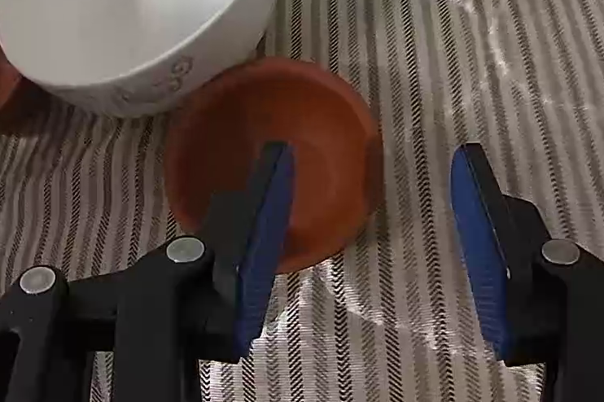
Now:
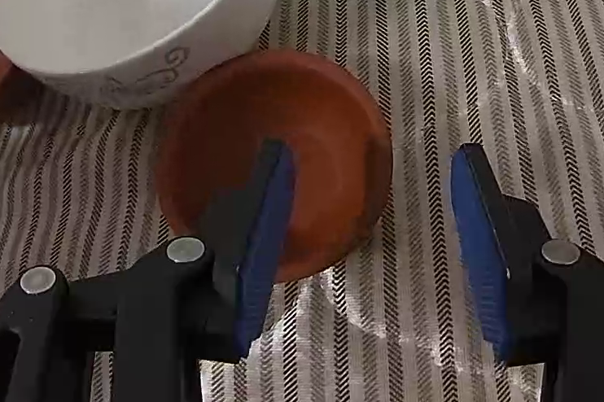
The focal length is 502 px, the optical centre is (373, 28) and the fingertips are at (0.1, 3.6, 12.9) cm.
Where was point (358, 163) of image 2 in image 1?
[352, 164]
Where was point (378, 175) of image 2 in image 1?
[372, 174]
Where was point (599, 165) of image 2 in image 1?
[578, 159]
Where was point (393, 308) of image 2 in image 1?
[389, 296]
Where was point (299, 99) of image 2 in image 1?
[295, 106]
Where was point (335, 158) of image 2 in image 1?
[330, 160]
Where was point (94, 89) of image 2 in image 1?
[102, 100]
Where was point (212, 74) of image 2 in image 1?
[212, 83]
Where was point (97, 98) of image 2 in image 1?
[104, 108]
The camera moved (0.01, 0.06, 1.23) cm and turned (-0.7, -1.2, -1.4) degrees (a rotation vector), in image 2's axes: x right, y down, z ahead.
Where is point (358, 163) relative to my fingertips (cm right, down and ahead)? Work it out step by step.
In image 1: (352, 164)
Lens distortion: small
Without the rotation = (352, 164) rotated by (0.7, 1.2, 1.4) degrees = (359, 157)
Disparity in y = 157 - 163 = -6 px, too small to triangulate
Depth by eye ~ 14.3 cm
Right of the camera = (x - centre x) * depth / focal length = (358 - 373) * 14.3 / 502 = -0.4 cm
Down from the camera = (y - centre y) * depth / focal length = (163 - 28) * 14.3 / 502 = 3.8 cm
Offset = (right, down, depth) - fingertips = (-0.4, 3.8, 14.3) - (0.1, 3.6, 12.9) = (-0.5, 0.2, 1.4) cm
Between the fingers? maybe
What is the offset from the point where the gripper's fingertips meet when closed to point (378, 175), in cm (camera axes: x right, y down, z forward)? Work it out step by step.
In image 1: (372, 174)
Lens distortion: too large to triangulate
Depth by eye ~ 13.7 cm
Right of the camera = (x - centre x) * depth / focal length = (378 - 373) * 13.7 / 502 = 0.1 cm
Down from the camera = (y - centre y) * depth / focal length = (175 - 28) * 13.7 / 502 = 4.0 cm
Offset = (right, down, depth) - fingertips = (0.1, 4.0, 13.7) - (0.1, 3.6, 12.9) = (0.0, 0.4, 0.8) cm
Between the fingers? maybe
